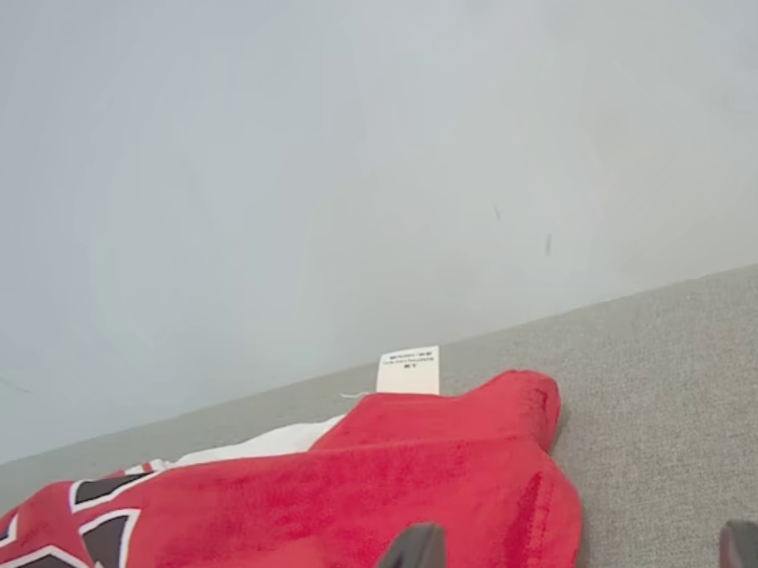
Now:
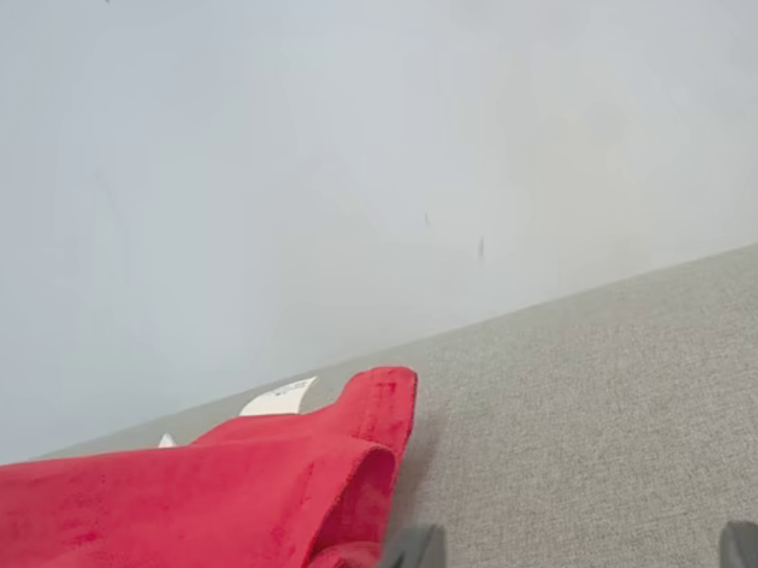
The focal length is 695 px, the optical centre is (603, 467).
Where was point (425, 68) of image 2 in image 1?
[504, 64]
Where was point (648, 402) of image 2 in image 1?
[725, 407]
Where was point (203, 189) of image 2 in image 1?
[285, 178]
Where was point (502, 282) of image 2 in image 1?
[568, 277]
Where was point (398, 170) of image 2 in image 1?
[473, 164]
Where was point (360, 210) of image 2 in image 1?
[434, 202]
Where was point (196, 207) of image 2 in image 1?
[277, 196]
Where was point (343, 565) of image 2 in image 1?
hidden
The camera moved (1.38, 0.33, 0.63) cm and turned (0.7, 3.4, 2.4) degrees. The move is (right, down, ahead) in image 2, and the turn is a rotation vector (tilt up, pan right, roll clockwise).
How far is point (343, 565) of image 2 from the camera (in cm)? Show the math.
In image 1: hidden, so can't triangulate
Estimated depth ≈ 20.3 cm
